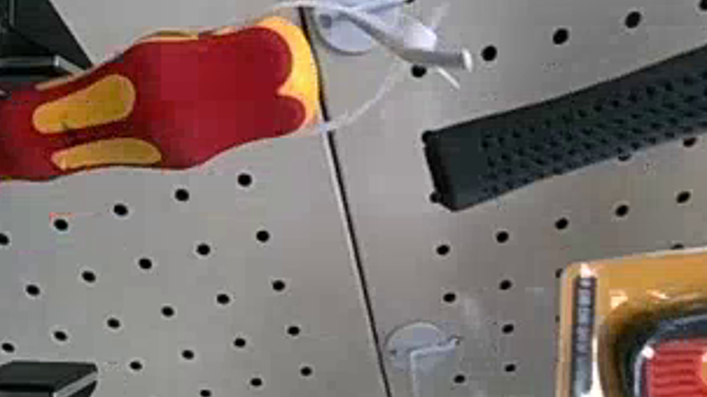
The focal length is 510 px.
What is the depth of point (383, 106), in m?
0.212
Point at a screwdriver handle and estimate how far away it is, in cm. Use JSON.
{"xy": [222, 85], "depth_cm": 11.2}
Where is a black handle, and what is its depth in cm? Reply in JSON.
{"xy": [617, 110], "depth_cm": 13.4}
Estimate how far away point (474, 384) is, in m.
0.289
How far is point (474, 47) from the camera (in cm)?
20.3
